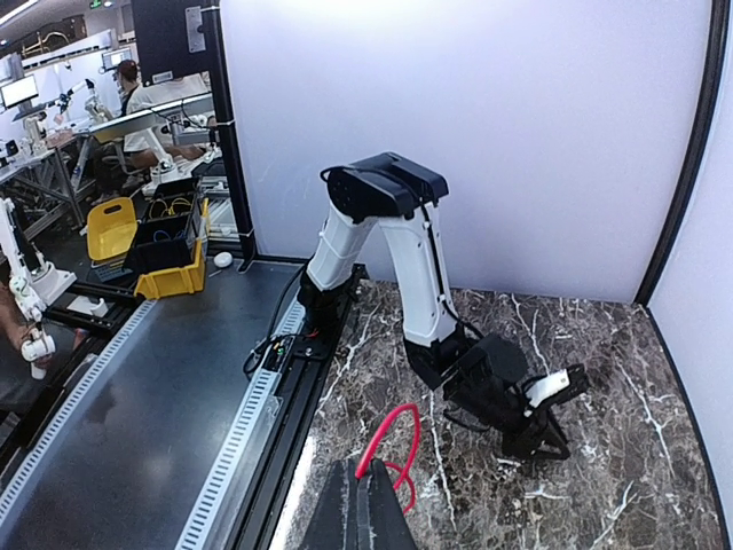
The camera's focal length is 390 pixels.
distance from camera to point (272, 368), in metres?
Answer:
It's about 0.692 metres away.
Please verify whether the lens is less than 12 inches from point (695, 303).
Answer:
no
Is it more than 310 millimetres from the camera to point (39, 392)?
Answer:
yes
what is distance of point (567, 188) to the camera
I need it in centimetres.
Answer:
About 72.5 centimetres from the camera.
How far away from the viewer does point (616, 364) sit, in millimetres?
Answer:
Point (616, 364) sits about 646 millimetres away.
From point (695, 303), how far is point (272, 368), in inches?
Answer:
34.0 inches
